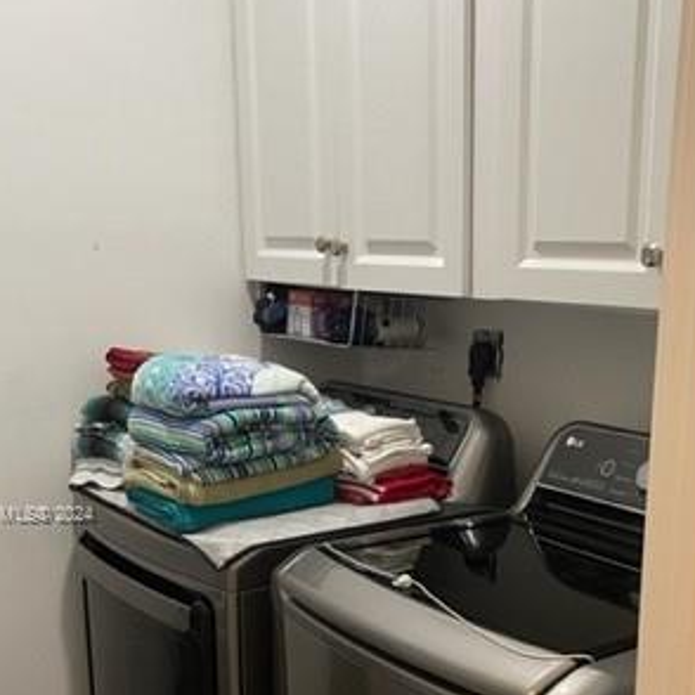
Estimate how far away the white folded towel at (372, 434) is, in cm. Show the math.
Endpoints: (335, 431), (420, 431)
Real span ≈ 16.4 cm
Span in the image = 420 − 335 = 85 px
Focal length ≈ 1130 px
Depth = focal length × real span ÷ span in the image = 1130 × 16.4 ÷ 85 = 218.0 cm
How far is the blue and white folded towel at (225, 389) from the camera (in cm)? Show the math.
Endpoints: (130, 386), (316, 388)
Real span ≈ 32.7 cm
Span in the image = √((316 − 130)² + (388 − 386)²) = 186 px
Depth = focal length × real span ÷ span in the image = 1130 × 32.7 ÷ 186 = 198.7 cm
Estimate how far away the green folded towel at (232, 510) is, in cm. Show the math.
Endpoints: (134, 509), (335, 500)
Real span ≈ 35.7 cm
Span in the image = √((335 − 134)² + (509 − 500)²) = 201 px
Depth = focal length × real span ÷ span in the image = 1130 × 35.7 ÷ 201 = 200.7 cm
